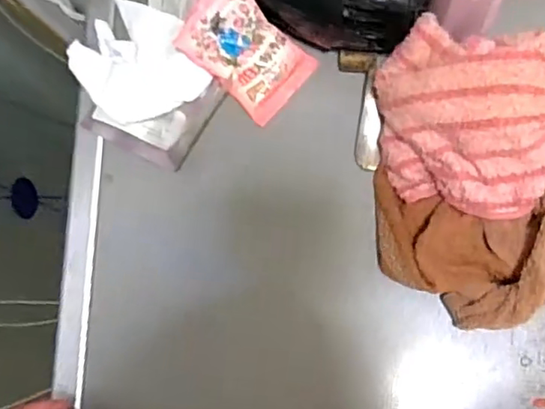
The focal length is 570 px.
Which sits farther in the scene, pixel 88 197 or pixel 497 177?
pixel 88 197

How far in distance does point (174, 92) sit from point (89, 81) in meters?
0.07

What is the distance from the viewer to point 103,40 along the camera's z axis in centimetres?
53.5

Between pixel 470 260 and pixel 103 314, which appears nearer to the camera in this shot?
pixel 470 260

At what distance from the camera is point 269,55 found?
514 millimetres

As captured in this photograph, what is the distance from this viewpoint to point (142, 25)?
54.6 cm

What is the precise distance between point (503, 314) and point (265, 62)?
0.965 feet

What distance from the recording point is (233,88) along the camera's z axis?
0.53 m

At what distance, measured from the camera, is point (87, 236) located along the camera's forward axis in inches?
20.58

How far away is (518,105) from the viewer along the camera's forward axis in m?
0.41

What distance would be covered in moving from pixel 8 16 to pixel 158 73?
1.250 feet

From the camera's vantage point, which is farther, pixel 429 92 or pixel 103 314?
pixel 103 314

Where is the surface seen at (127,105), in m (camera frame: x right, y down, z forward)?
(-0.126, -0.086, 0.533)

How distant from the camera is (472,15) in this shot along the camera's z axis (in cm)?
45.7

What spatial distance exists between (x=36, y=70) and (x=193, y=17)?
1.425 feet

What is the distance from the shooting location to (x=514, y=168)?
1.389 ft

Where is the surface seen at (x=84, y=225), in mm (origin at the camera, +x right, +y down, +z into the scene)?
(-162, 20, 525)

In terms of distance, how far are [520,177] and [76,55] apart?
1.285ft

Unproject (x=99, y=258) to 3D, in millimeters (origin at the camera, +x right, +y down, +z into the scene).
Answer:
(-148, 49, 517)

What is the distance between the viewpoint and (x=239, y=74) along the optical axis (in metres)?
0.52

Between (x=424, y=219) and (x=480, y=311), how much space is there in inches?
3.40
